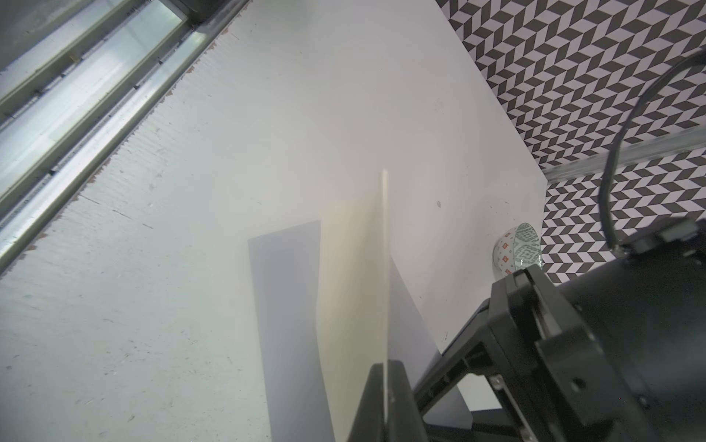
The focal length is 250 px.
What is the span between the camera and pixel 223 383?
0.218 meters

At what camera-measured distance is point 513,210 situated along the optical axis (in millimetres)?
642

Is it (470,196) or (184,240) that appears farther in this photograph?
(470,196)

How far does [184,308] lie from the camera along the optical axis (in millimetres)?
207

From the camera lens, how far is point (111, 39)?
200 mm

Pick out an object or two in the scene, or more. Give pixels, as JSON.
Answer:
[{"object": "letter paper", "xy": [355, 287]}]

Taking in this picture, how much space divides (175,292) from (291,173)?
0.151 meters

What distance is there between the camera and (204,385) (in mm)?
209

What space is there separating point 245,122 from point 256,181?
0.187ft

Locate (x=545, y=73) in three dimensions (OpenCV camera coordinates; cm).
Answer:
(42.5, -32.0, 55.9)

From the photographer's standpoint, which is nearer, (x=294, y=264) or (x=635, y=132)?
(x=294, y=264)

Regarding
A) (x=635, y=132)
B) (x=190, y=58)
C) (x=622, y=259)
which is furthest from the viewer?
(x=635, y=132)

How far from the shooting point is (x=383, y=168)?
367 millimetres

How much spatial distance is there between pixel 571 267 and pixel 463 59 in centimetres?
58.4

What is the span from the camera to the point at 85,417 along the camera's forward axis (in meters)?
0.165

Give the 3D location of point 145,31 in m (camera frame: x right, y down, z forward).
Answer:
(-0.183, -0.155, 0.212)

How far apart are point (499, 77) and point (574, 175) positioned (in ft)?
1.232

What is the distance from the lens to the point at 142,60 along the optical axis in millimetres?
209
